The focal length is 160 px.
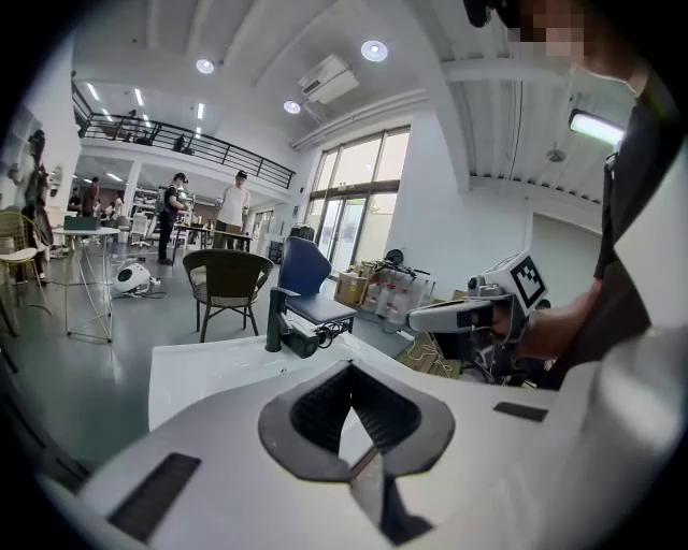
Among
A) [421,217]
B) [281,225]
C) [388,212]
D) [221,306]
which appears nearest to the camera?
[221,306]

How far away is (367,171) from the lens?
3.866 metres

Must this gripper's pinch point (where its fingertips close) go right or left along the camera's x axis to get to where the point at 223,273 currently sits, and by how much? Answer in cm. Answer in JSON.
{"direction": "left", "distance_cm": 62.3}

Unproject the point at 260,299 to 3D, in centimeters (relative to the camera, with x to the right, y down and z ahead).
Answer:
(-116.0, 32.3, 205.0)

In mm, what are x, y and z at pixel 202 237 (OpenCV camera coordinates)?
(-3224, -850, 2905)

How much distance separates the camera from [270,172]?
4954 mm

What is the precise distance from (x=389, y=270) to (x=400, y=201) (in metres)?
1.525

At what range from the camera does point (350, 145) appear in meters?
4.272

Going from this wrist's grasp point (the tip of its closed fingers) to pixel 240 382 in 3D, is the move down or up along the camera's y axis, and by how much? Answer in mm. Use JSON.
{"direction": "down", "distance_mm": 179}

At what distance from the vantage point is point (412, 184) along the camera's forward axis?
9.256 feet

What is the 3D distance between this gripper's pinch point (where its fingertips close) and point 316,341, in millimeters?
360

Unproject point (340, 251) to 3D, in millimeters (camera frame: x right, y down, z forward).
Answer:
(-155, -644, 4363)

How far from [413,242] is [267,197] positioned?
17.372 feet

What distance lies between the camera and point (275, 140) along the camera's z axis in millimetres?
4612

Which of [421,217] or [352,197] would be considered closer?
[421,217]

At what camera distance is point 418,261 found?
2.734 metres

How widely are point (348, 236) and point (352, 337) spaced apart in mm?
3794

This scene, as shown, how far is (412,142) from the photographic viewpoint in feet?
9.107

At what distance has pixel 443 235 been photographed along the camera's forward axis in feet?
8.076

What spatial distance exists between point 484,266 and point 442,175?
5.825 feet

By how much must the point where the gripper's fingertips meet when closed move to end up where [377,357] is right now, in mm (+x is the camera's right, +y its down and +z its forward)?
(99, 222, 396)

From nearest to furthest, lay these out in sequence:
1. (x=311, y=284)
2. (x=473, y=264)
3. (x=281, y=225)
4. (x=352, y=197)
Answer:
(x=311, y=284), (x=473, y=264), (x=352, y=197), (x=281, y=225)

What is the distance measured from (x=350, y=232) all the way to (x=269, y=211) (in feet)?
13.518

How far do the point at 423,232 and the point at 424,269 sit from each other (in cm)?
65.8

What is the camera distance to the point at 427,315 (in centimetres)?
16.0

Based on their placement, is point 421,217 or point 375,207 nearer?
point 421,217

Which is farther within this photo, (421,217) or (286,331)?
(421,217)
